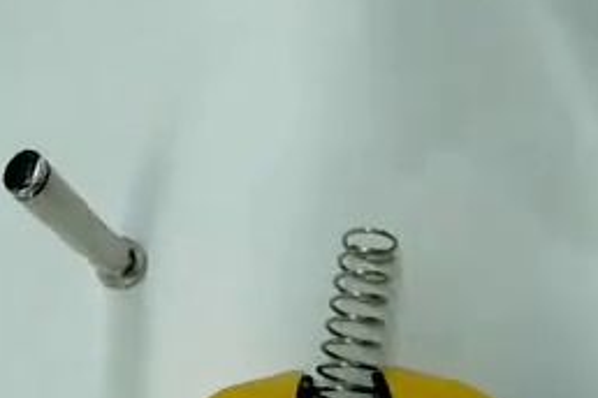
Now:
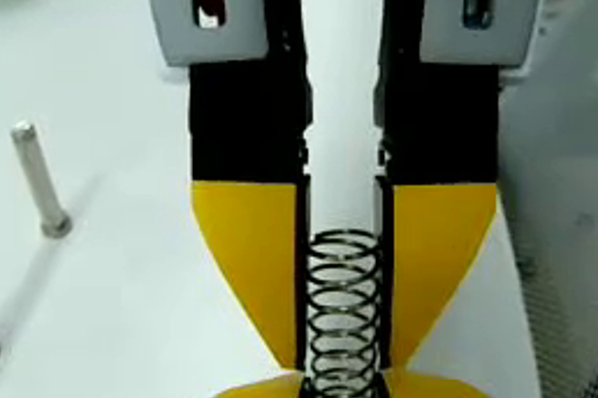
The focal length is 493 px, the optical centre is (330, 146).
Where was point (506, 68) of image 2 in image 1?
moved
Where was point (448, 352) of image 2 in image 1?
out of view
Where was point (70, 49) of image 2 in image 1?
out of view
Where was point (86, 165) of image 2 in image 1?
[128, 135]
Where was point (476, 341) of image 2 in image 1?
out of view
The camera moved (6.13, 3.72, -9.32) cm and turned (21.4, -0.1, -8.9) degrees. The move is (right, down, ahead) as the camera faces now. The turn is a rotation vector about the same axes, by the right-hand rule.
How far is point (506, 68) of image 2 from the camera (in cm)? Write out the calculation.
Match in image 1: it moved, so can't triangulate
Depth ≈ 9.2 cm
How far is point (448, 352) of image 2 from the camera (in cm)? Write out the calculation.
Match in image 1: out of view, so can't triangulate
Depth ≈ 18.2 cm
